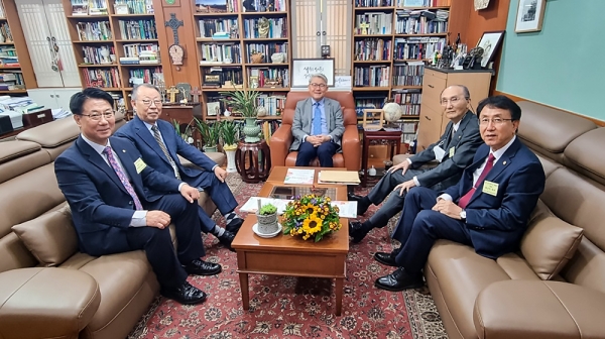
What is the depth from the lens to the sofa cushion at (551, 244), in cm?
151.5
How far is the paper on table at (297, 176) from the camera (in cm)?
266.6
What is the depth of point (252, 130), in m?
3.67
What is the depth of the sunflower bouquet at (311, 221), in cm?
180.6
